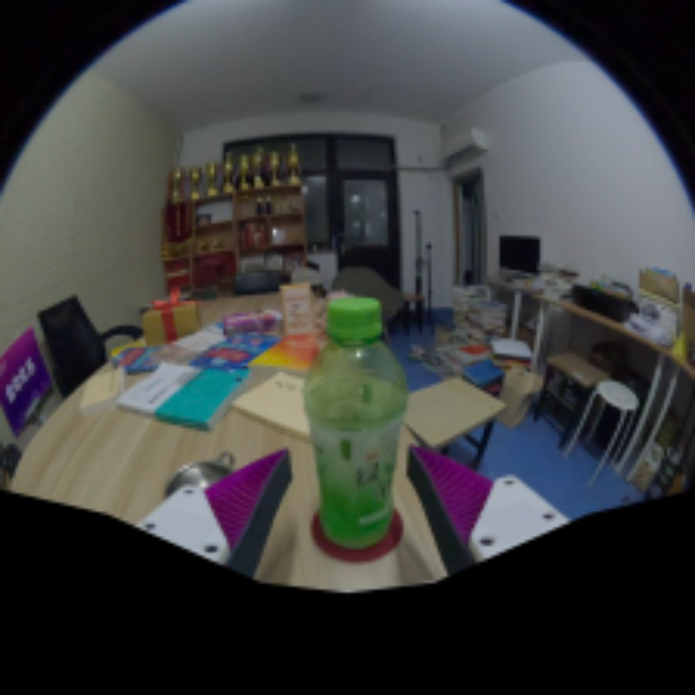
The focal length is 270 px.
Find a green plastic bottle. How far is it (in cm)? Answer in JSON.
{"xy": [355, 389], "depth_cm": 12.6}
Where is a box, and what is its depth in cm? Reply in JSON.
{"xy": [172, 321], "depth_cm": 71.5}
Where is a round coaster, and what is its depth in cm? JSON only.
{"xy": [389, 541], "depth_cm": 19.9}
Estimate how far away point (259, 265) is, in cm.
297.8
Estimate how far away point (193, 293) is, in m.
2.625
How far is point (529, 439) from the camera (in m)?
1.247
